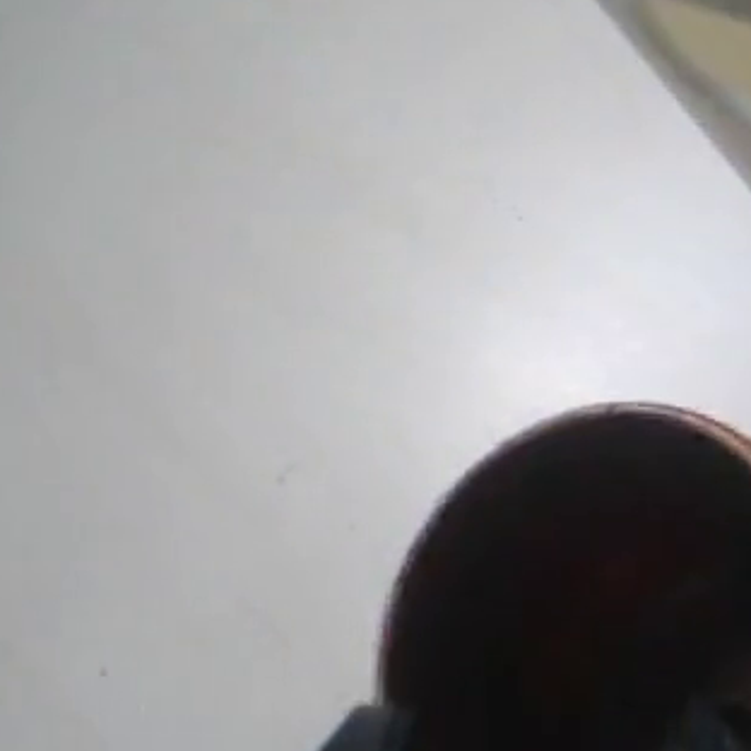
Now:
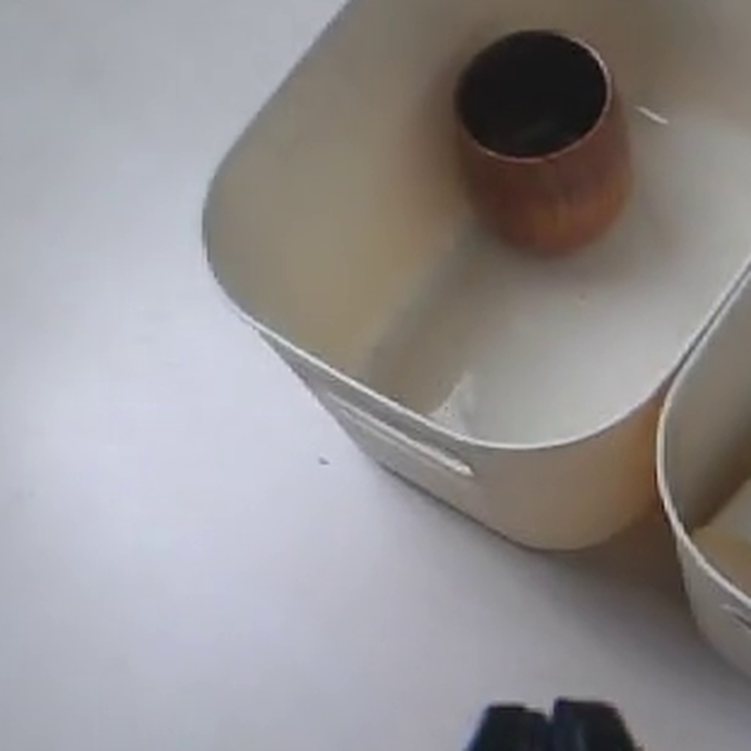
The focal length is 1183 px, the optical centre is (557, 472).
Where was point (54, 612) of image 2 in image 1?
[304, 681]
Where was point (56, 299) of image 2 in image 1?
[336, 143]
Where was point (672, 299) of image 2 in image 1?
out of view
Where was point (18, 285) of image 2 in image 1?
[287, 132]
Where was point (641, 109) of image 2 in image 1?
out of view
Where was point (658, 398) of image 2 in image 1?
out of view
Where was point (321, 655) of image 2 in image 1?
out of view
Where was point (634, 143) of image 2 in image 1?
out of view
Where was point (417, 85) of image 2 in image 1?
out of view
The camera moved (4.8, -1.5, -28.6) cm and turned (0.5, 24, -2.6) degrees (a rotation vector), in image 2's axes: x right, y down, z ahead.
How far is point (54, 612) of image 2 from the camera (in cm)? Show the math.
Same point in image 1: (304, 681)
Lens distortion: small
Corrected for the turn = (304, 681) rotated by (-0.5, -24, 2.6) degrees = (-318, 710)
Shift in x = -318 - 54 = -372 px
Pixels from centre = -318 - 557 = -875 px
Depth = (focal length * move right - pixels from centre * move ahead) / shift = (1183 * 4.8 - (-875) * (-28.6)) / (-372) = (5678.4 - 25025) / (-372) = -19346.6 / (-372) = 52.0 cm
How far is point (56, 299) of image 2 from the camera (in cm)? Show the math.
Same point in image 1: (336, 143)
Lens distortion: small
Corrected for the turn = (336, 143) rotated by (-0.5, -24, 2.6) degrees = (-237, 69)
Shift in x = -237 - 56 = -293 px
Pixels from centre = -237 - 557 = -794 px
Depth = (focal length * move right - pixels from centre * move ahead) / shift = (1183 * 4.8 - (-794) * (-28.6)) / (-293) = (5678.4 - 22708.4) / (-293) = -17030 / (-293) = 58.1 cm
